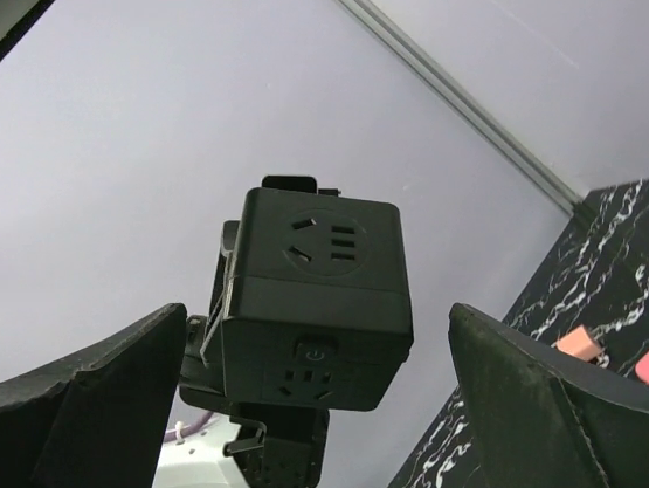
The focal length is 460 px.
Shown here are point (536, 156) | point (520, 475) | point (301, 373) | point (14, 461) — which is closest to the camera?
point (14, 461)

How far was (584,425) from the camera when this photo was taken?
0.240ft

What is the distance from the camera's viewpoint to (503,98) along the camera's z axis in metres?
0.81

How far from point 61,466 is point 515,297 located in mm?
850

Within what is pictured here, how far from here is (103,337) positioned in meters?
0.74

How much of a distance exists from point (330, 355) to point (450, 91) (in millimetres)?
815

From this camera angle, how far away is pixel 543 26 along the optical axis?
0.64 meters

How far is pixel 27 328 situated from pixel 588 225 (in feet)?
3.12

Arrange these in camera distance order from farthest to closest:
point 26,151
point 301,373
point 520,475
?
point 26,151
point 301,373
point 520,475

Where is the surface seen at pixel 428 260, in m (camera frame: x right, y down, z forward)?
(0.195, 0.031, 0.859)

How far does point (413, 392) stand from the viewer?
844 mm

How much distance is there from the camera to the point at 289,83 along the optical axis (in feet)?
2.66

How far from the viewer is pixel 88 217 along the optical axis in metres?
0.74

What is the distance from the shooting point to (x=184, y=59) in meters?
0.78

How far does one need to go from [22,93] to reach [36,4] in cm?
131.8

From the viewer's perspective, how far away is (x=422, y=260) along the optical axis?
33.73 inches

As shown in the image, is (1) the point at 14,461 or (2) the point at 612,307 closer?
(1) the point at 14,461

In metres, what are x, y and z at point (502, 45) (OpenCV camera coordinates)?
(0.276, -0.309, 0.716)

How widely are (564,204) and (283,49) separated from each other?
61.2 centimetres

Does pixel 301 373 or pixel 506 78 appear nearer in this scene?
pixel 301 373

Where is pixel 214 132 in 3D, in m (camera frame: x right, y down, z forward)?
(-0.187, -0.189, 0.783)

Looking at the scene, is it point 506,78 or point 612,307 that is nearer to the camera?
point 612,307
